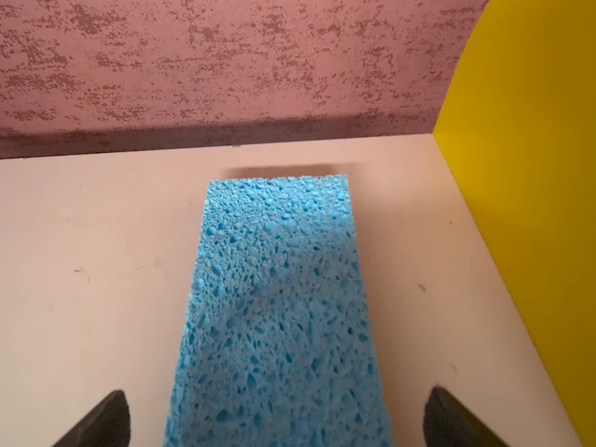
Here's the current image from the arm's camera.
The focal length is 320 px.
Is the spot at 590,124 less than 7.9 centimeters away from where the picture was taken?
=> No.
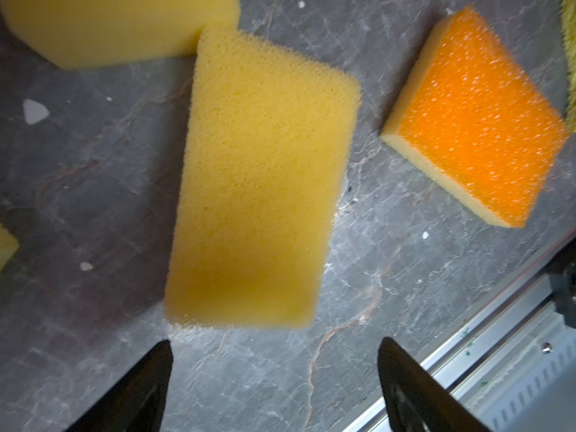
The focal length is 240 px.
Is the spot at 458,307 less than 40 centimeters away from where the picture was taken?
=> Yes.
